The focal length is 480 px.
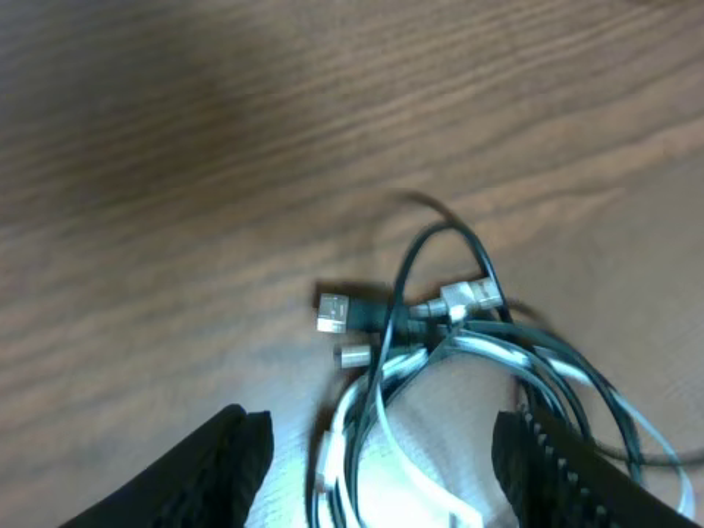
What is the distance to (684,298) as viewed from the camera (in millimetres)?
253

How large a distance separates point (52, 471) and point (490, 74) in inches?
10.20

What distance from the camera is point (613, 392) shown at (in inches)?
9.40

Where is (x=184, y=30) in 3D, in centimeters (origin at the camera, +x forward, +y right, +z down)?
(20.7, -7.1, -10.0)

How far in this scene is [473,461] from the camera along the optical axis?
22.4 cm

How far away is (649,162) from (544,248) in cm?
8.3

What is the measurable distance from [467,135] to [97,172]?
164 mm

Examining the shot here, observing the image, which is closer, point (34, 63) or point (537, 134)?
point (34, 63)

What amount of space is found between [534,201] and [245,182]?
0.463 feet

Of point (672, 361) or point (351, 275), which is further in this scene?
point (672, 361)

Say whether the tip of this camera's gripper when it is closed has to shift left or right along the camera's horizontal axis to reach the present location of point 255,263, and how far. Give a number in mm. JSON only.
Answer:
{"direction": "left", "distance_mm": 47}

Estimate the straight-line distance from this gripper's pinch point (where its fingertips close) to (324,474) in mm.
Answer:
126

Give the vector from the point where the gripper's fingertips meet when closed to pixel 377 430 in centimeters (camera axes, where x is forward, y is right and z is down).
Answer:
(12.1, 0.6, 4.2)

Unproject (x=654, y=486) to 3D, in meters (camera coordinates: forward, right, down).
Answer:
(0.244, 0.164, 0.120)

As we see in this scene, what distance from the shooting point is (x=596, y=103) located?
0.809 ft

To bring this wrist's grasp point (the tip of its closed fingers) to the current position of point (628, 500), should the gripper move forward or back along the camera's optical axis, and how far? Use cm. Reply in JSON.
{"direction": "back", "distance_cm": 3.7}

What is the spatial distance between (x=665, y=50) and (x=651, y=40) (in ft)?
0.034

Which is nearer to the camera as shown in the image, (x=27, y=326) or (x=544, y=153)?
(x=27, y=326)

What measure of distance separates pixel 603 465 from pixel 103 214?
0.641ft

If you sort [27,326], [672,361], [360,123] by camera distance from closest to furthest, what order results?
[27,326] → [360,123] → [672,361]

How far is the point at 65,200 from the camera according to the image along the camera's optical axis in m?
0.195

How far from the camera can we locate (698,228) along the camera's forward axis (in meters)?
0.257

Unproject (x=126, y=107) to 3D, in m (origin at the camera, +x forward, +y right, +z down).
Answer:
(0.201, -0.092, -0.064)

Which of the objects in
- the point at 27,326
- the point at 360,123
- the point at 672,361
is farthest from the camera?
the point at 672,361

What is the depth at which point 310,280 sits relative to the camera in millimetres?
213

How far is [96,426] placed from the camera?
0.637 ft

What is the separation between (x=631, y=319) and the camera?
0.804ft
